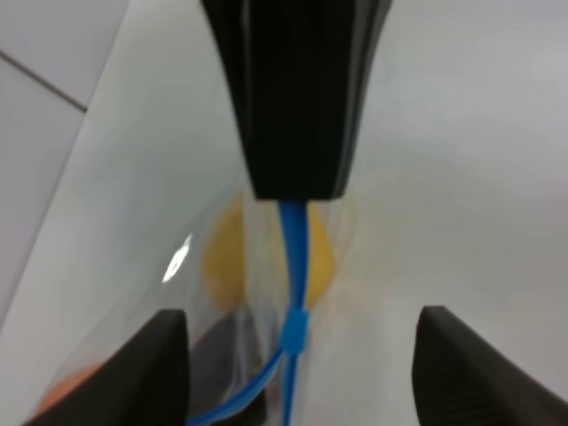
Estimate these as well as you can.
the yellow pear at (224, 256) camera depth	36 centimeters
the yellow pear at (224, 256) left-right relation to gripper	left
